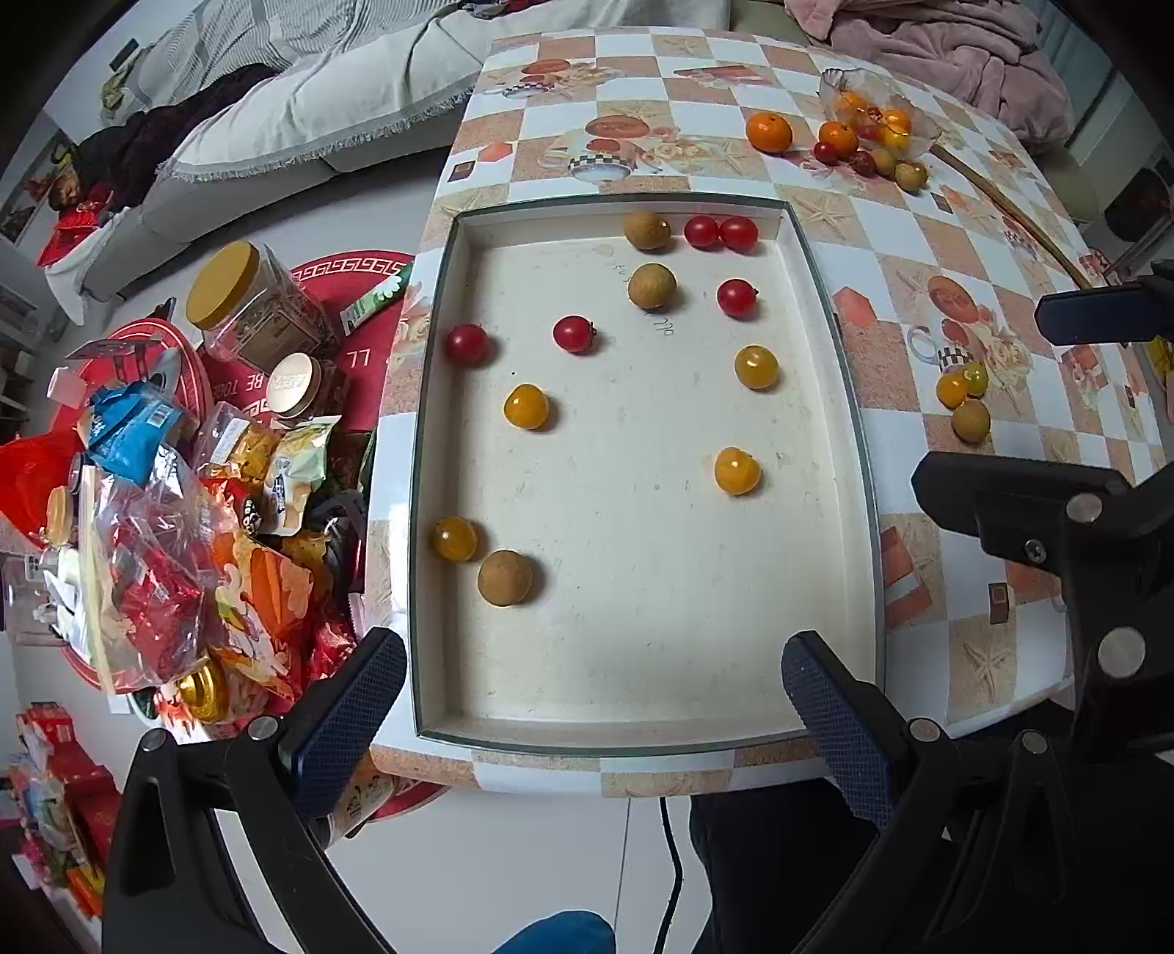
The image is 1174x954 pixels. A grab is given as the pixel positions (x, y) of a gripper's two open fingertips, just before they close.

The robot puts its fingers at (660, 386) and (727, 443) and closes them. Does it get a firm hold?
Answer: No

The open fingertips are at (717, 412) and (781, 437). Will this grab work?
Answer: No

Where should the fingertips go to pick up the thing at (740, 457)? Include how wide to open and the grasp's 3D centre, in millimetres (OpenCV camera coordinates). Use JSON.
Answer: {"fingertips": [[699, 443], [766, 506]], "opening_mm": 45, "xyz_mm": [69, -13, 212]}

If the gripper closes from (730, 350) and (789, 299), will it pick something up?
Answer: No

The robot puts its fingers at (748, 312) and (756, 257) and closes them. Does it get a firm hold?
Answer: No

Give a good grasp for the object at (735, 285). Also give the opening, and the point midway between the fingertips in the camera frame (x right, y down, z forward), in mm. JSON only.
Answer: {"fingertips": [[698, 293], [769, 320]], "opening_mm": 44, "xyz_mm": [81, -111, 231]}

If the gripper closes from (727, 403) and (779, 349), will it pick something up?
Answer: Yes

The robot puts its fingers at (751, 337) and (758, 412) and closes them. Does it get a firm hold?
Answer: Yes

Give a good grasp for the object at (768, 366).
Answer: [[716, 352], [788, 394]]

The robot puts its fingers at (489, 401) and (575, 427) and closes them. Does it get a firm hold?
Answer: Yes

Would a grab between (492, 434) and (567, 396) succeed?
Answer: Yes

